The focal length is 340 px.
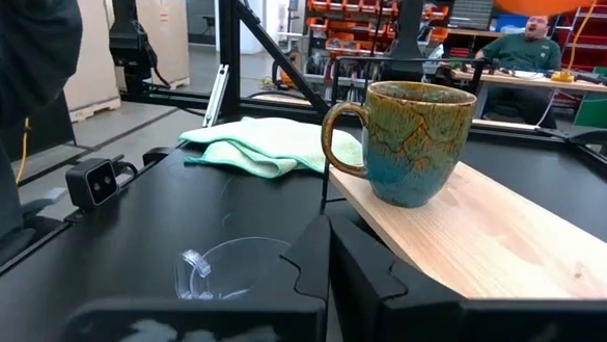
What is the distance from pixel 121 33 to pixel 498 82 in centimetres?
236.6

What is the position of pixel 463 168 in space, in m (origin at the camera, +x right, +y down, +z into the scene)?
(0.214, -0.003, 0.453)

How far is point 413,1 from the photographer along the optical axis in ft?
2.052

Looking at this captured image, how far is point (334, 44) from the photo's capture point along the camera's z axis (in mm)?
2454

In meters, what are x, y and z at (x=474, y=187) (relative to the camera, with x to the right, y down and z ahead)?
(0.205, 0.020, 0.406)

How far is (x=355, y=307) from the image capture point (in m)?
0.074

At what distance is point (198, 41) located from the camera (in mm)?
4780

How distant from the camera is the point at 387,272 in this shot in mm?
67

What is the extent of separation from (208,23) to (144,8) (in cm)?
131.4

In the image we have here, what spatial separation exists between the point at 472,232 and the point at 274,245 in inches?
7.62

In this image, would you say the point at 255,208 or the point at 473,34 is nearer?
the point at 255,208

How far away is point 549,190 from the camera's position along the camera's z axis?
0.515 m

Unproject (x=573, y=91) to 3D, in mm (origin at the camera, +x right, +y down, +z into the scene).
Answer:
(1792, -524, 2257)

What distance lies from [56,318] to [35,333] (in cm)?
1.5

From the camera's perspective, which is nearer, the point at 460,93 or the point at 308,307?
the point at 308,307

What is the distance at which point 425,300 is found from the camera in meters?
0.056

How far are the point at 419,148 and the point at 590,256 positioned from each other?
179 mm

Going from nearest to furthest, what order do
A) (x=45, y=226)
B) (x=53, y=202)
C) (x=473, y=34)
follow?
1. (x=45, y=226)
2. (x=53, y=202)
3. (x=473, y=34)

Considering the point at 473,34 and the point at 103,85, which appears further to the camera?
the point at 473,34

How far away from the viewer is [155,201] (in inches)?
16.17

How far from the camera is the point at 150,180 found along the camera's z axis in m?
0.455

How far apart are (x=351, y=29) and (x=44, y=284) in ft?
8.024

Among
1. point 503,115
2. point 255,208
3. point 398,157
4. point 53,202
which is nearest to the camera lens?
point 398,157
